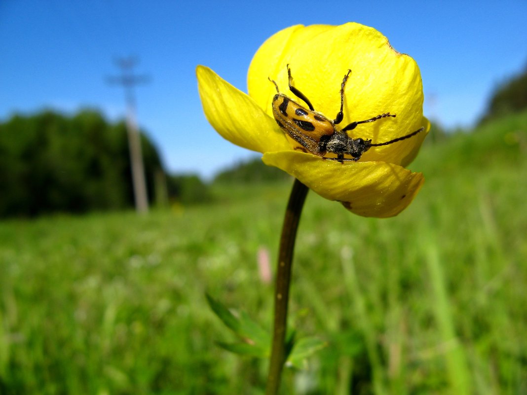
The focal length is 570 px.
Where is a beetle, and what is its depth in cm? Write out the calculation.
Location: (322, 126)
Edges: (272, 106), (408, 138)
Size in pixels = √((408 - 272)² + (138 - 106)²) = 140 px
Real size ≈ 1.8 cm
Depth = focal length × real size / size in pixels = 570 × 1.8 / 140 = 7.3 cm
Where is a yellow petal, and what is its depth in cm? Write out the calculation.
Location: (363, 84)
Edges: (263, 43), (426, 122)
Size in pixels = √((426 - 263)² + (122 - 43)²) = 181 px
Real size ≈ 2.2 cm
Depth = focal length × real size / size in pixels = 570 × 2.2 / 181 = 6.9 cm
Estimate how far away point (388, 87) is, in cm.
6.8
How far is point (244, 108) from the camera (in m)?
0.068
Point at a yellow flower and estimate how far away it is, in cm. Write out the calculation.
Location: (323, 88)
Edges: (198, 66), (416, 153)
Size in pixels = √((416 - 198)² + (153 - 66)²) = 235 px
Real size ≈ 2.9 cm
Depth = focal length × real size / size in pixels = 570 × 2.9 / 235 = 7.0 cm
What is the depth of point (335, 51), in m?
0.069
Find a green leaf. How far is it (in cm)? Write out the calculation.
Location: (242, 331)
Edges: (206, 295), (268, 355)
Size in pixels = √((268 - 206)² + (355 - 295)²) = 86 px
Real size ≈ 1.2 cm
Depth = focal length × real size / size in pixels = 570 × 1.2 / 86 = 8.0 cm
